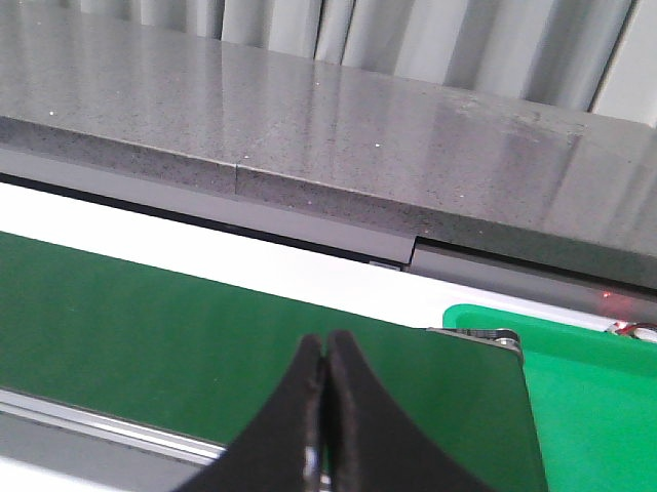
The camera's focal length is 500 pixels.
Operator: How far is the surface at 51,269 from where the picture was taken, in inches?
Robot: 15.9 inches
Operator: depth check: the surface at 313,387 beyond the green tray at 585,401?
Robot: Nope
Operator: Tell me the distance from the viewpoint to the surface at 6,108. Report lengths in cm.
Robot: 59.3 centimetres
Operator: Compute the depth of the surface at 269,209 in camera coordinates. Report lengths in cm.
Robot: 57.5 centimetres
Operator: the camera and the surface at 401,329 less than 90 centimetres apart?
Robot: Yep
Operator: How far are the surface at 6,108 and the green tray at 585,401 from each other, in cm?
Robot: 68.9 centimetres
